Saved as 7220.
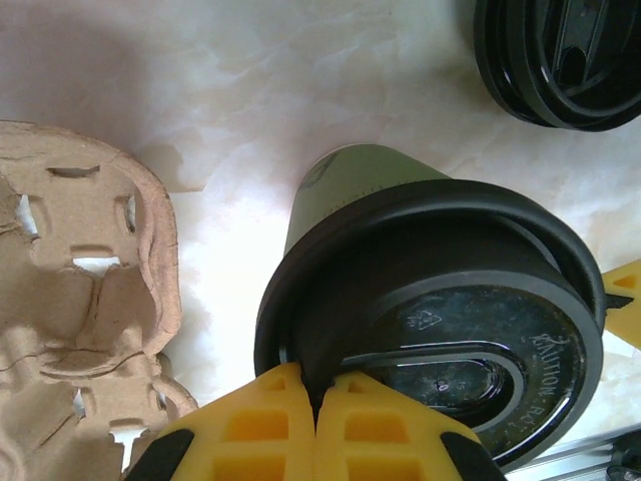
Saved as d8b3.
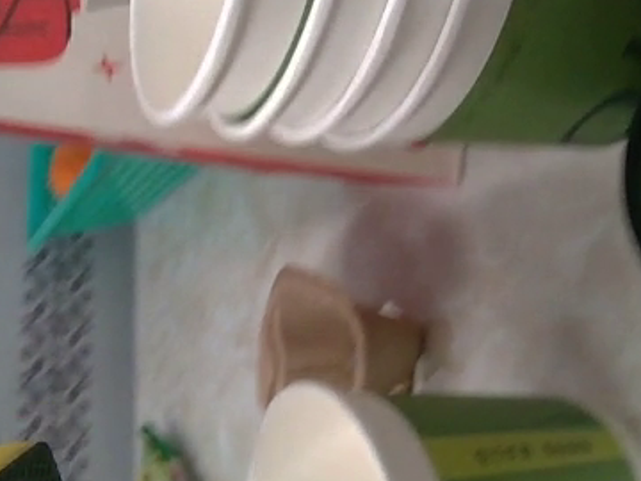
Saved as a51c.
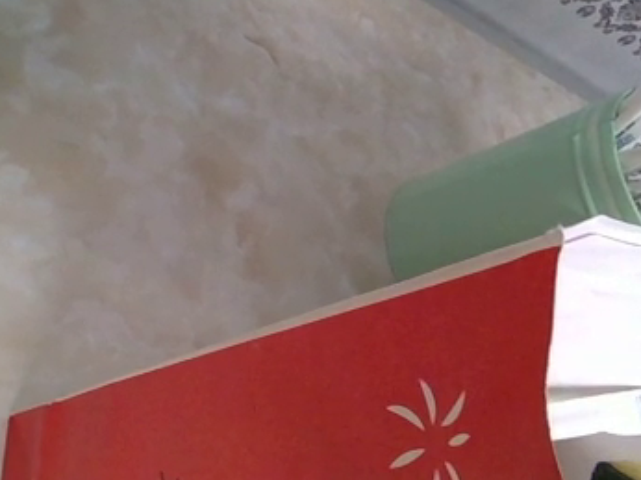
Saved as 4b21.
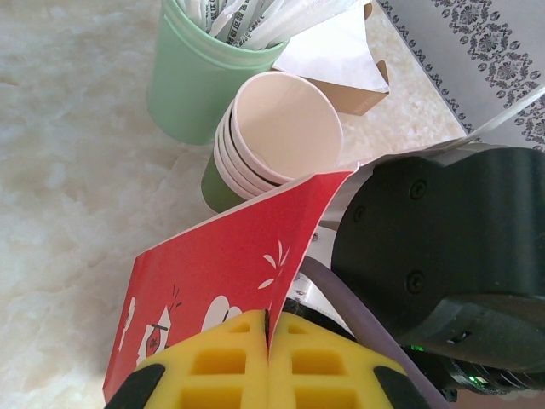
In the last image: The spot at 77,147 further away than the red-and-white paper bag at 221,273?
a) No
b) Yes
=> b
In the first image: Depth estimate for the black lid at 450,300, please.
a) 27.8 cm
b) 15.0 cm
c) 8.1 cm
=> c
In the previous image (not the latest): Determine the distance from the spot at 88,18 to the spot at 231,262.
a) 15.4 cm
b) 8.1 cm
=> a
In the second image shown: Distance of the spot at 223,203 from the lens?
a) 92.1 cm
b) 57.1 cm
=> b
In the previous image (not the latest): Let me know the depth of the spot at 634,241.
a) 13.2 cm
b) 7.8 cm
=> a
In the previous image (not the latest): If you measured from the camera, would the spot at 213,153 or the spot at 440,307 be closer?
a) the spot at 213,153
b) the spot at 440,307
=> b
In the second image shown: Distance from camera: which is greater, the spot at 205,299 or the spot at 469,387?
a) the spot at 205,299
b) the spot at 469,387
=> a
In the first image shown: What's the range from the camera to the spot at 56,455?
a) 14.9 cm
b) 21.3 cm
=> b
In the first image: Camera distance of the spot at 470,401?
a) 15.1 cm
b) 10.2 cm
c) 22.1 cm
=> b
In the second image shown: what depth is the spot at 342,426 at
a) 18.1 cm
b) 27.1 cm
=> a
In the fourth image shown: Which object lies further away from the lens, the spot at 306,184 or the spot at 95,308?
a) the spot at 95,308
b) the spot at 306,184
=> a
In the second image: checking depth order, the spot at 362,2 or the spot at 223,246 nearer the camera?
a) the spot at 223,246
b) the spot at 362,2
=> b
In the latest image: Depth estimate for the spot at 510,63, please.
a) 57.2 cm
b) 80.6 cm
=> a
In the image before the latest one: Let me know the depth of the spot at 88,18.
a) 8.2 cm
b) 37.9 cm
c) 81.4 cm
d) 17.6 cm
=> b
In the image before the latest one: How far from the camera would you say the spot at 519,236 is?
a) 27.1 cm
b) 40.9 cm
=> b
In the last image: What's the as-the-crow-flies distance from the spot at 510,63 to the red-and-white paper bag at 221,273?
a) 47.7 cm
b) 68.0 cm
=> b
